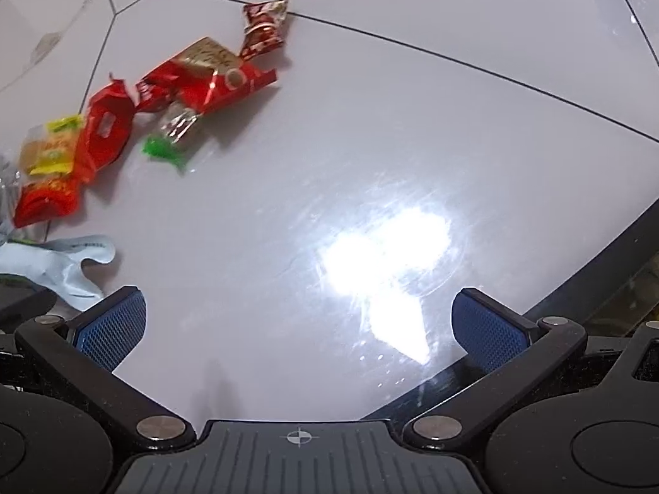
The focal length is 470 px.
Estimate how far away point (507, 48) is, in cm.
25.2
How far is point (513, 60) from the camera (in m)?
0.247
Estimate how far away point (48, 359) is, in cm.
7.0
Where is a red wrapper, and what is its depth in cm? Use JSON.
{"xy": [266, 19], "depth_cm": 28.1}
